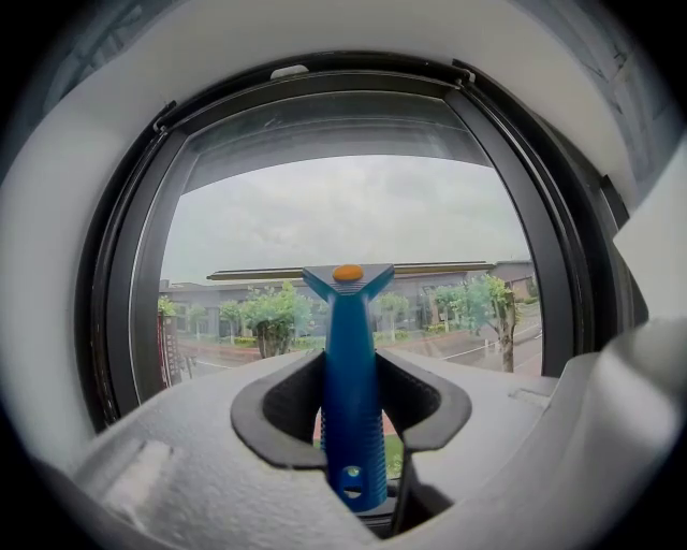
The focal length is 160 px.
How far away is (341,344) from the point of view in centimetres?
9.1

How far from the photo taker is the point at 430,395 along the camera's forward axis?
0.051m

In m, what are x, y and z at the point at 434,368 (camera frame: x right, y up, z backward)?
(0.038, -0.043, -0.060)

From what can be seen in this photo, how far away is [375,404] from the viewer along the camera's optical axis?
70mm

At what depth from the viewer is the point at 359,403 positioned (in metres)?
0.069

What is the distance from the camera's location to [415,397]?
0.058 m

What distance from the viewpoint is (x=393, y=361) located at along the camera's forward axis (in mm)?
74

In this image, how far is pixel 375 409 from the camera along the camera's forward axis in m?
0.068

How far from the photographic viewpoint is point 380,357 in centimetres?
8.3

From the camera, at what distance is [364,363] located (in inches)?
3.22
